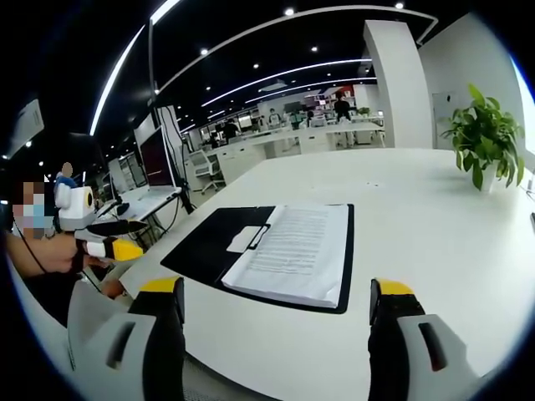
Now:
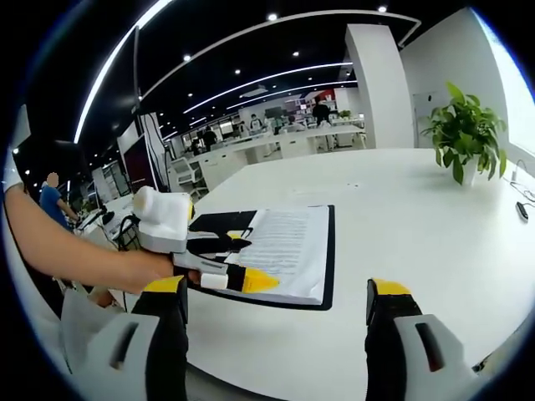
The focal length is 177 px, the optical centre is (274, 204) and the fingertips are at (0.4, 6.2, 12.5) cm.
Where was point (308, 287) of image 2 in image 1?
[325, 289]
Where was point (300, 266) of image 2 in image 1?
[317, 267]
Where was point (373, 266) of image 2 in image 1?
[389, 268]
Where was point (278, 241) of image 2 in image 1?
[296, 239]
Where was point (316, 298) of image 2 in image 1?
[331, 301]
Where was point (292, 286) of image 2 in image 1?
[308, 287]
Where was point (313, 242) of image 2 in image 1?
[331, 242]
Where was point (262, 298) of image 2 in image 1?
[277, 298]
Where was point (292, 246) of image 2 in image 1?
[309, 246]
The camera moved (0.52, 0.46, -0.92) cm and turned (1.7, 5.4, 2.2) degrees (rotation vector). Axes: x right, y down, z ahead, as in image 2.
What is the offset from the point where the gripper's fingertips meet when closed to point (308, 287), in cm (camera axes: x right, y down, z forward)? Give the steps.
In image 1: (325, 289)
Lens distortion: too large to triangulate
Depth ~ 25.4 cm
Right of the camera ~ 5.4 cm
Down from the camera ~ 13.1 cm
Offset = (right, down, depth) - fingertips = (5.4, 13.1, 25.4) - (0.4, 6.2, 12.5) = (5.0, 6.9, 12.9) cm
Would closing now pinch that exact spot? no
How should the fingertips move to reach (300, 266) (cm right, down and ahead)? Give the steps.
In image 1: (317, 267)
Lens distortion: small
Corrected for the turn = (317, 267) rotated by (-1.7, -5.4, -2.2) degrees = (302, 270)
Parallax in y = 270 - 266 = 4 px, too small to triangulate
Depth ~ 30.0 cm
Right of the camera ~ 4.7 cm
Down from the camera ~ 11.2 cm
Offset = (right, down, depth) - fingertips = (4.7, 11.2, 30.0) - (0.4, 6.2, 12.5) = (4.3, 5.0, 17.5) cm
Would closing now pinch that exact spot? no
